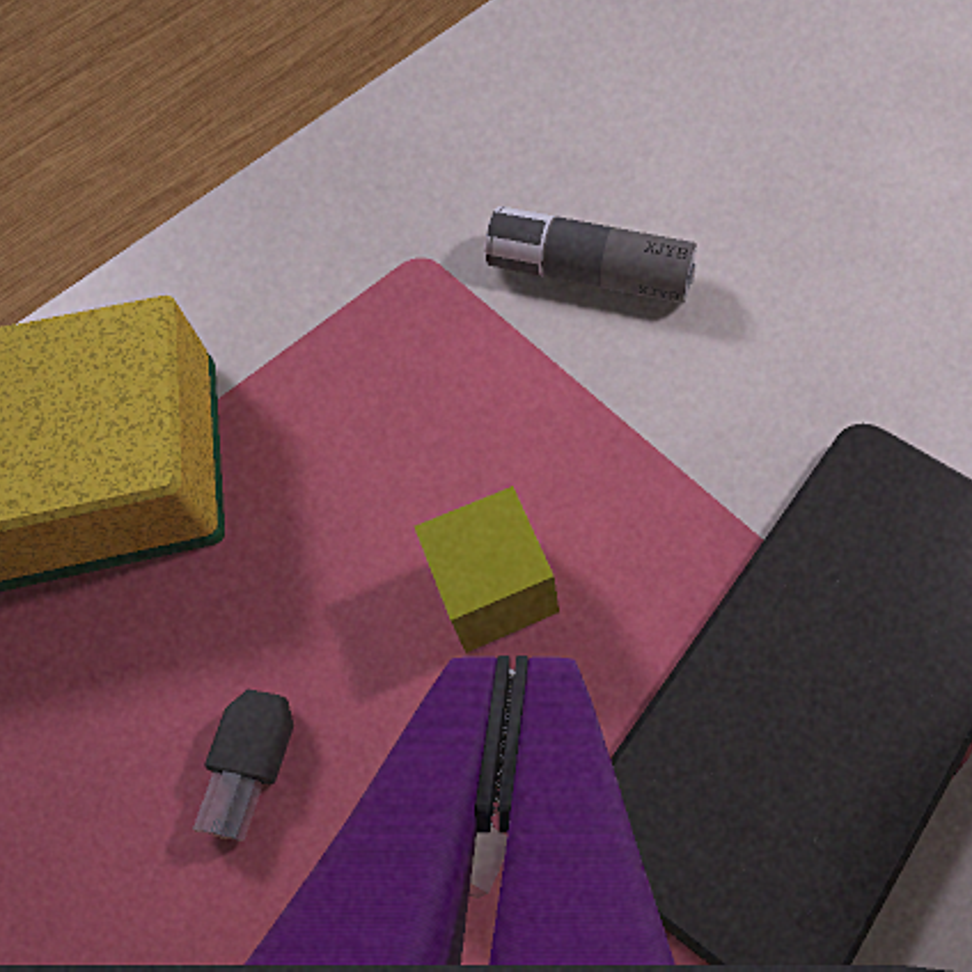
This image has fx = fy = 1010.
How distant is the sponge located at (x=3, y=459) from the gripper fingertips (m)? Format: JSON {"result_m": 0.204}
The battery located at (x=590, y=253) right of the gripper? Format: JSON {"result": true}
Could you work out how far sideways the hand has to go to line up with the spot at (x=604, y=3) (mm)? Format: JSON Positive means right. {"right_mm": 18}
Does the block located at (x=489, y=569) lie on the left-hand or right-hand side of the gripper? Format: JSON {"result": "left"}
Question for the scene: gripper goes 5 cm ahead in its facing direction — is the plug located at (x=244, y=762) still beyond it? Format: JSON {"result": true}
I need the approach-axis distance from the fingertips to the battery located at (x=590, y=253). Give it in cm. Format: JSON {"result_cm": 21.0}
